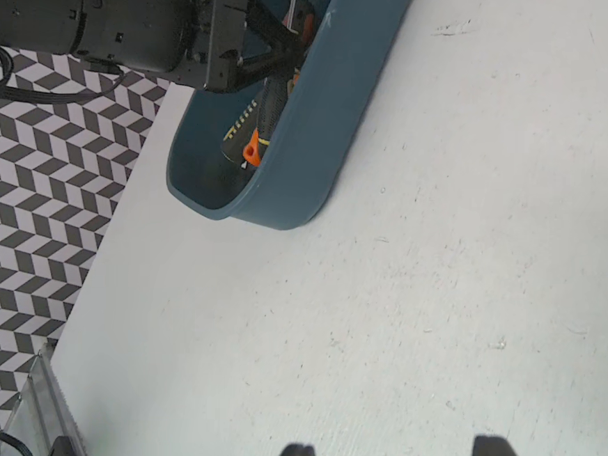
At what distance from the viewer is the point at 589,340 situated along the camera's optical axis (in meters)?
0.178

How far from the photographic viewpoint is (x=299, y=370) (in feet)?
0.974

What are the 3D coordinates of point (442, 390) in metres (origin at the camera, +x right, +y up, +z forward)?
(0.067, -0.071, 0.221)

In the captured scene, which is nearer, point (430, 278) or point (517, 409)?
point (517, 409)

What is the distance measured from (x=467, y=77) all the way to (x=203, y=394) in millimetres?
280

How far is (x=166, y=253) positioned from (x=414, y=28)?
31.5cm

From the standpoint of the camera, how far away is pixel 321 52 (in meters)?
0.285

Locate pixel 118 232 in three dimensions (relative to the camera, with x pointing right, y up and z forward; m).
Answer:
(-0.221, -0.003, 0.602)

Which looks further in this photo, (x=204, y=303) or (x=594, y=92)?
(x=204, y=303)

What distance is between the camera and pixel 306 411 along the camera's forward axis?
0.282 m

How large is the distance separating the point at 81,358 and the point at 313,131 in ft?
1.342

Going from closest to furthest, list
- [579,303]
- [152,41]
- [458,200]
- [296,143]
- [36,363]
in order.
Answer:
[579,303] < [458,200] < [152,41] < [296,143] < [36,363]

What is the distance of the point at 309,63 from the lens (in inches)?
11.10

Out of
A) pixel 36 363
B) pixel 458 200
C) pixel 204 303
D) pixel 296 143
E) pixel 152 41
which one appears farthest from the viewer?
pixel 36 363

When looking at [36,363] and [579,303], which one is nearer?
[579,303]

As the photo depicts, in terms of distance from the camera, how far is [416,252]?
0.834 feet

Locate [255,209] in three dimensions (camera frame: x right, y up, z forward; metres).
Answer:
(-0.028, 0.012, 0.302)

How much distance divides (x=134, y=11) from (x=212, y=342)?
22.7cm

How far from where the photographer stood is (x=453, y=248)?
0.776 feet

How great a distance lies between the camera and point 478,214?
0.231 meters

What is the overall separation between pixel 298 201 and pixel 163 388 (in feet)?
0.663

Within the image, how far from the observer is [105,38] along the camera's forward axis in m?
0.255

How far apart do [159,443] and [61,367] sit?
0.885 feet
